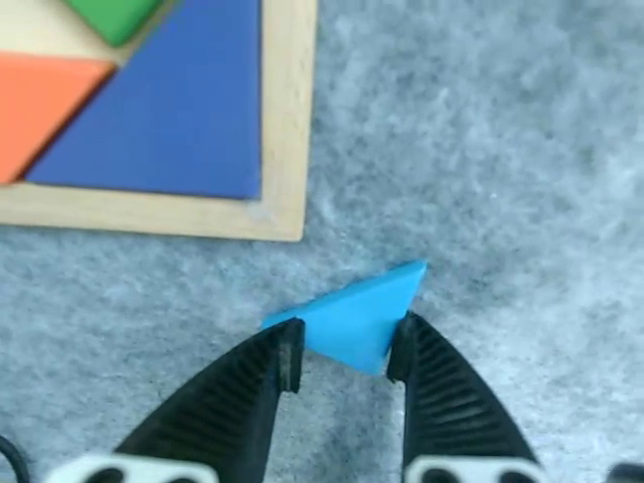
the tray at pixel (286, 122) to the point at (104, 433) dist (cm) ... 12.3
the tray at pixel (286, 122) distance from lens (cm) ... 8.5
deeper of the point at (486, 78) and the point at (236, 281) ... point at (236, 281)
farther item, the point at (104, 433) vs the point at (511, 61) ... point at (104, 433)
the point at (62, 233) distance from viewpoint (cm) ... 10.7
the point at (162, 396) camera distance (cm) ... 13.9
